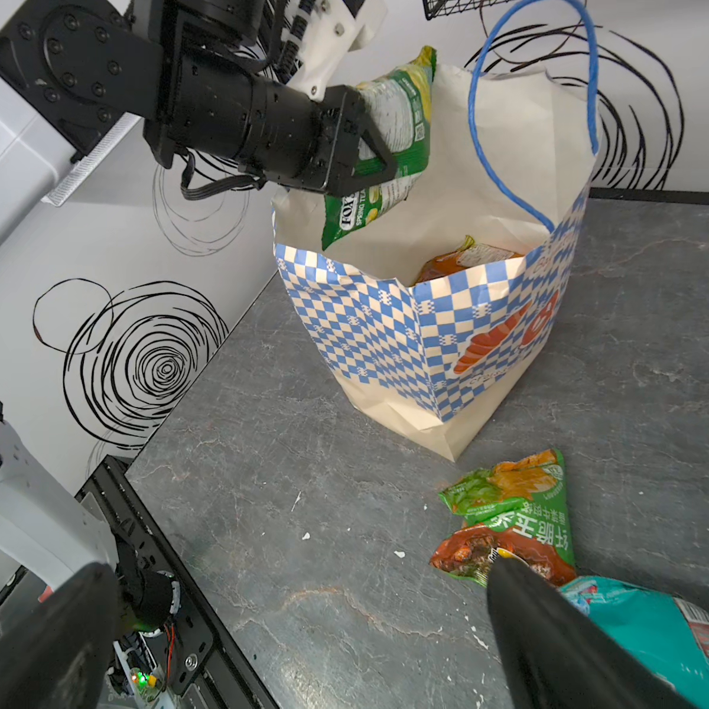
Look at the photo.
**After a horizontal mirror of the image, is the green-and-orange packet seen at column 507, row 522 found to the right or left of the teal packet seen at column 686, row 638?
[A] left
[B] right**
B

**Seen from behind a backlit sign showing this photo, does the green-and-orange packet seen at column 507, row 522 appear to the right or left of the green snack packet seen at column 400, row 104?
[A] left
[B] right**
A

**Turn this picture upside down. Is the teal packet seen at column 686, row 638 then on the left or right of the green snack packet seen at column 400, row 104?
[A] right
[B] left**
B

